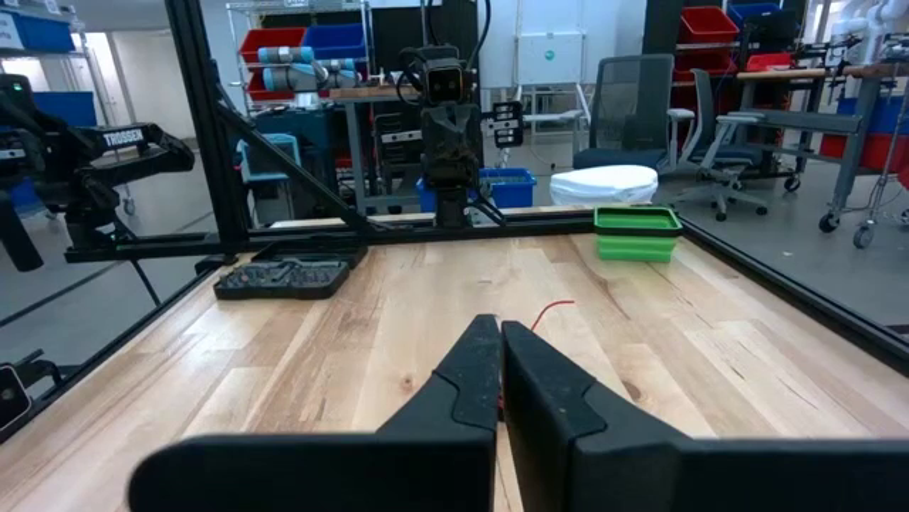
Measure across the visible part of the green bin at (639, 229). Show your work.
Actual size ≈ 10.6 cm
Opposite edges: (597, 233), (681, 233)
Size in the image = 681 − 597 = 84 px
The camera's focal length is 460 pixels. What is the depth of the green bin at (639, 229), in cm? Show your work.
Depth = focal length × actual size / size in the image = 460 × 10.6 / 84 = 58.0 cm
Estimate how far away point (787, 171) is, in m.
3.822
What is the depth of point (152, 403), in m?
0.392
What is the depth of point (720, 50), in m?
4.066
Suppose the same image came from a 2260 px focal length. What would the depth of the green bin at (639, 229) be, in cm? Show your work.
Depth = focal length × actual size / size in the image = 2260 × 10.6 / 84 = 285.2 cm
